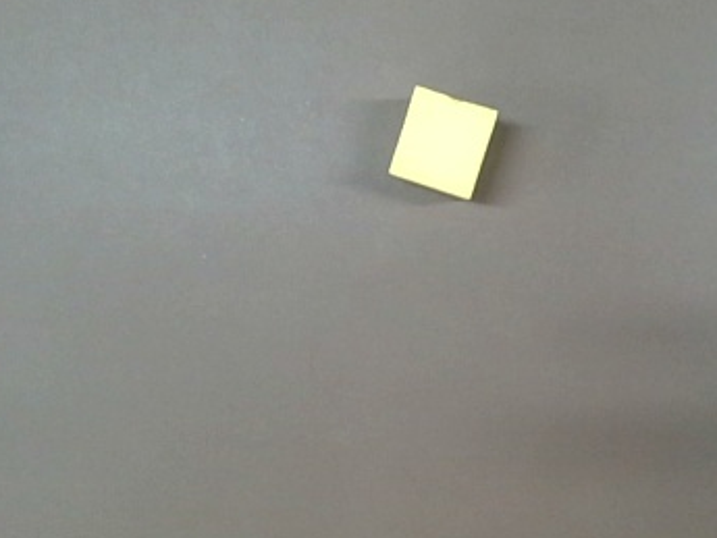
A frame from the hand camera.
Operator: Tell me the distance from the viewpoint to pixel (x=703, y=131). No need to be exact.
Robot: Somewhere near 23 inches.
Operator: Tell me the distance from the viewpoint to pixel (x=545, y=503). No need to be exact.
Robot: Somewhere near 25 inches.
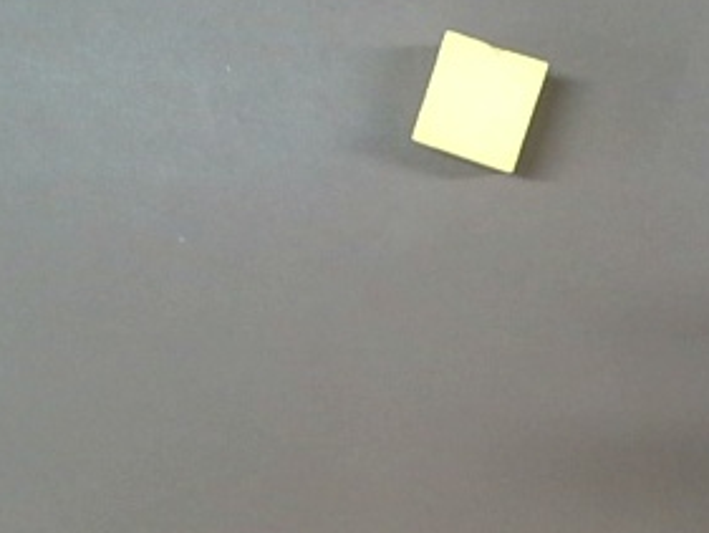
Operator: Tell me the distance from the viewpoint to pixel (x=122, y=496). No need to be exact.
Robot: Somewhere near 26 inches.
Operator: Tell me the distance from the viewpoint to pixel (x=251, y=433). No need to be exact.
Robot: Somewhere near 25 inches.
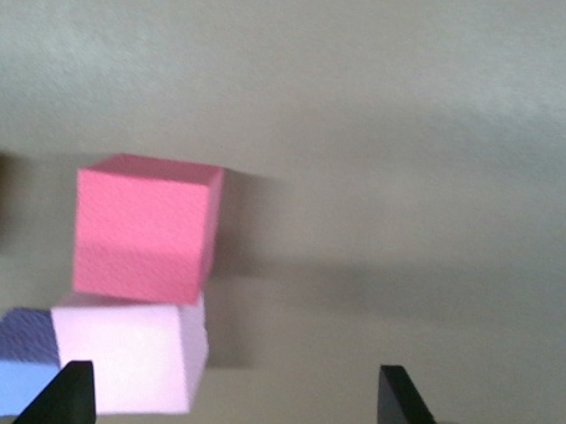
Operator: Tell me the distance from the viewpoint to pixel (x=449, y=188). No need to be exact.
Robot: Somewhere near 11 inches.
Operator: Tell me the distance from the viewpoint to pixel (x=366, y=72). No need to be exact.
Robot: Somewhere near 10 inches.
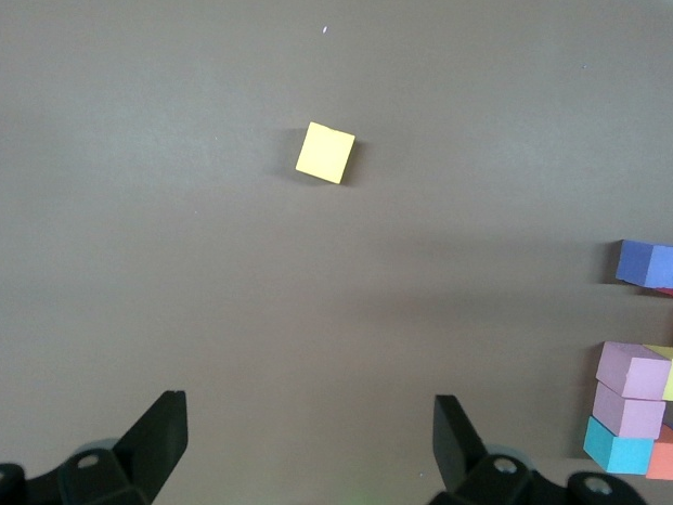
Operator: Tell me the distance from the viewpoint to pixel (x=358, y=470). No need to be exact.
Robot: Somewhere near 26 inches.
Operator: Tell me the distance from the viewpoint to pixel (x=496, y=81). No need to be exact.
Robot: Somewhere near 23 inches.
